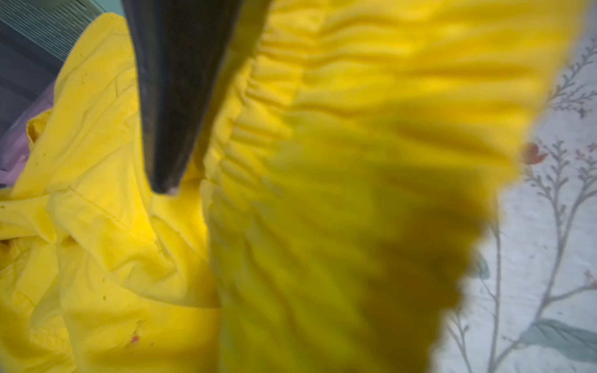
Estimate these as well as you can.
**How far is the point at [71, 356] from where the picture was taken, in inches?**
5.8

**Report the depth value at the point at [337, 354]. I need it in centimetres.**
8.6

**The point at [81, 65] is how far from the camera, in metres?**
0.224

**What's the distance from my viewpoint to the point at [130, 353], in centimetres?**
12.5

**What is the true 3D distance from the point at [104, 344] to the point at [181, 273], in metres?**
0.069

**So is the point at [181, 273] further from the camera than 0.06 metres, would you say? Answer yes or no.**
yes

